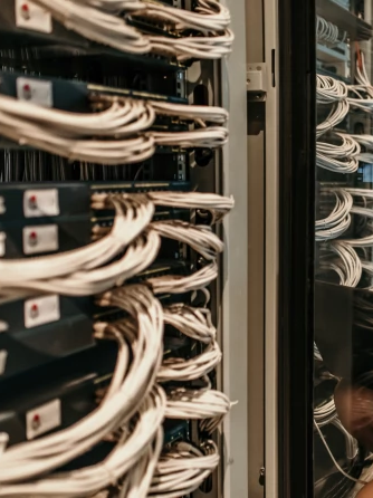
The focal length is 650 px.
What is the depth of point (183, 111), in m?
0.982
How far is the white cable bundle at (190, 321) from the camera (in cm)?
99.0
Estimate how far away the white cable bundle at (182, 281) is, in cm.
98.9
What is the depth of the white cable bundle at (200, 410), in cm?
100.8
